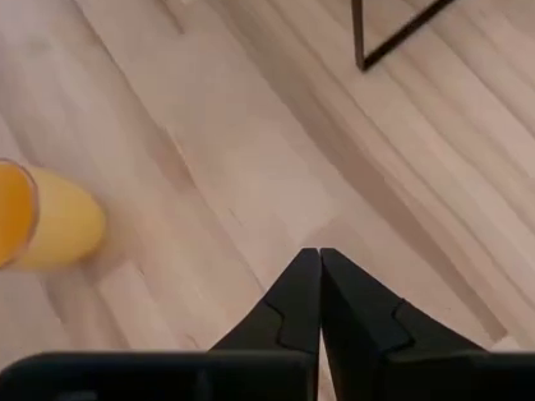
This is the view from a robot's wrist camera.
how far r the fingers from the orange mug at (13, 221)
33.8 centimeters
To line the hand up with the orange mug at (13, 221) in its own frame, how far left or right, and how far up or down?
left: 24.1 centimeters, down: 8.8 centimeters
